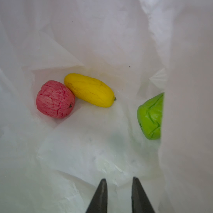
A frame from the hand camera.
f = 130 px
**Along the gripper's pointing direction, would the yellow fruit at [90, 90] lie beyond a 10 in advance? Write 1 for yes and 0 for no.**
0

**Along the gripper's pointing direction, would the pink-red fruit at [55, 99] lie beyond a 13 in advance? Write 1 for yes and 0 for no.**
0

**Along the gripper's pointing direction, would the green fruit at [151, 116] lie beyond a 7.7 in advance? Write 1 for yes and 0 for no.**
0

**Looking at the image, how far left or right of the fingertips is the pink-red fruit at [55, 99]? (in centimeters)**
About 11.5 cm to the left, I think.

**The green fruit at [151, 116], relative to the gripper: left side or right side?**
Looks like right.

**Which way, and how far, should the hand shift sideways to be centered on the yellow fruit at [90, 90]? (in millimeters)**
Probably 57 mm to the left.

